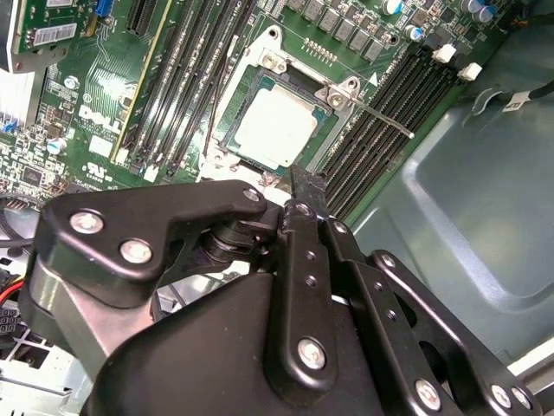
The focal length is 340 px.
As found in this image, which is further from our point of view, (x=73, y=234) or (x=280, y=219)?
(x=280, y=219)

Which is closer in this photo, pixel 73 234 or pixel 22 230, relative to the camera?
pixel 73 234

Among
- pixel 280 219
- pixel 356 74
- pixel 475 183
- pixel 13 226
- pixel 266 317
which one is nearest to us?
pixel 266 317

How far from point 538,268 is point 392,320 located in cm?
8.9

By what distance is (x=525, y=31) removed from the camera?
7.34 inches

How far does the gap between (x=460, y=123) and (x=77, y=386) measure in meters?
0.307

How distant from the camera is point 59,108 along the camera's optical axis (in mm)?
212

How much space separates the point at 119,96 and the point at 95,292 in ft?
0.580

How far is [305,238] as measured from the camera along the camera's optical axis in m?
0.105

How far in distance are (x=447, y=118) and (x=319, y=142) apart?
0.084m

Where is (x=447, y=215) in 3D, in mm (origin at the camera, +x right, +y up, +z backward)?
(94, -5, -188)

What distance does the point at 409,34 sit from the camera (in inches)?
7.56

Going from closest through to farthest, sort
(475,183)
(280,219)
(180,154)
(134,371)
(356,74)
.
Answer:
1. (134,371)
2. (280,219)
3. (475,183)
4. (356,74)
5. (180,154)

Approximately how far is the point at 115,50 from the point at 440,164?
0.206 metres

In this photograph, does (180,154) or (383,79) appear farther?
(180,154)

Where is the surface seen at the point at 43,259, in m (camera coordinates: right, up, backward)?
(-0.047, -0.011, -0.068)

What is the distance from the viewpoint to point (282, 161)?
227mm

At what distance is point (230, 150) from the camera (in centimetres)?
22.5

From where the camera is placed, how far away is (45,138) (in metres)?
0.222

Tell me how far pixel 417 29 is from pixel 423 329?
0.532 feet

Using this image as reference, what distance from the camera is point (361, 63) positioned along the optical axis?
20.3cm

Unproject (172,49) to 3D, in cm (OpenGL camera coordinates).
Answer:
(-5.9, 8.9, -19.3)

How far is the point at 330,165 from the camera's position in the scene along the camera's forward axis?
0.236m
